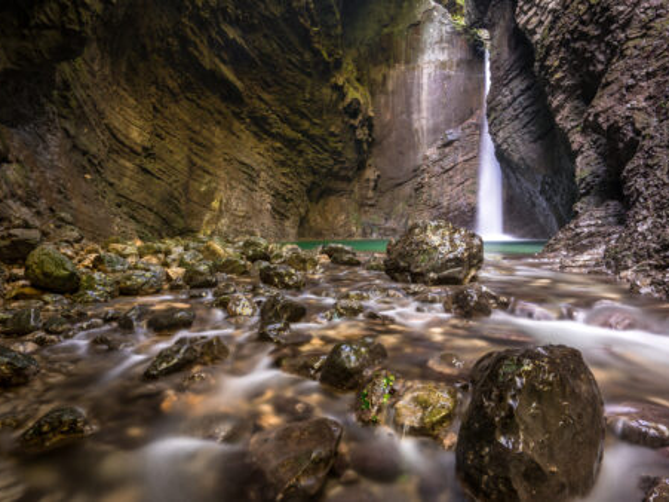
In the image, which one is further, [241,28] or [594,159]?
[241,28]

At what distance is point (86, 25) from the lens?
566 centimetres

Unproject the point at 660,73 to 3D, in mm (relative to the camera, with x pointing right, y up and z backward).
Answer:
(6144, 3330, -5538)

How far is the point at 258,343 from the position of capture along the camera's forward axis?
8.47ft

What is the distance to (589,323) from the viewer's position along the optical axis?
2881mm

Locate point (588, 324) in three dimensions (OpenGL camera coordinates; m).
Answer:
(2.46, -0.71, -2.87)

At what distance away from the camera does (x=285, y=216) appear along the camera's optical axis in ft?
63.5

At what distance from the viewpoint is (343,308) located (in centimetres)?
325

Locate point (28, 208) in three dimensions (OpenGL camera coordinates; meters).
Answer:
(-5.09, 0.70, -5.12)

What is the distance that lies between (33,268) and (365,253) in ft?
27.5

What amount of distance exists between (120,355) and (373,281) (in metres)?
3.47

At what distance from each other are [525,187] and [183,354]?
1634cm

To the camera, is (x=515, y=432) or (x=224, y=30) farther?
(x=224, y=30)

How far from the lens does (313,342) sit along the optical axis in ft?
8.41

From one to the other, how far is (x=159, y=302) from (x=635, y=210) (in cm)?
742

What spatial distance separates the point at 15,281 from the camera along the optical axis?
336 centimetres

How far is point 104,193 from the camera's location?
868cm

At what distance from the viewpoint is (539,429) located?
105 centimetres

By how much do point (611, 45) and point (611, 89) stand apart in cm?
127

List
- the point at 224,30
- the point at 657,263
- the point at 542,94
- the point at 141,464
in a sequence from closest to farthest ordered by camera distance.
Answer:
the point at 141,464, the point at 657,263, the point at 542,94, the point at 224,30

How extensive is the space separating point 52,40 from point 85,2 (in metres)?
0.93

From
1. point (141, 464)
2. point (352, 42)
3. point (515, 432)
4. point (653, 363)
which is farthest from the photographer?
point (352, 42)

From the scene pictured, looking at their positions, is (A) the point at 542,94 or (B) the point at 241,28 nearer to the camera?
(A) the point at 542,94
